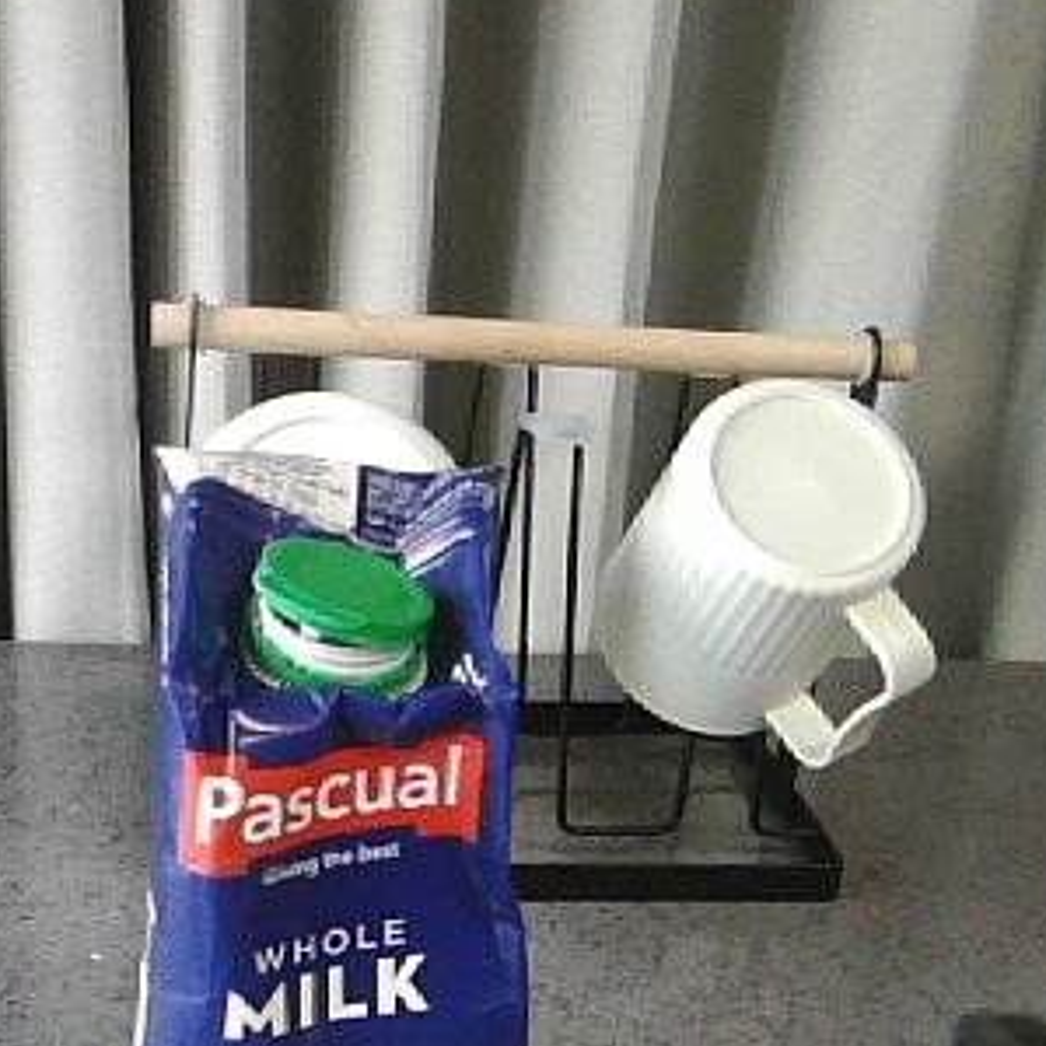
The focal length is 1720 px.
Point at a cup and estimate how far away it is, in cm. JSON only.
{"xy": [767, 547], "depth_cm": 49.8}
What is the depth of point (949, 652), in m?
0.82
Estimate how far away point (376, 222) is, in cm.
66.0
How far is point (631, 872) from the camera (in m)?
0.57
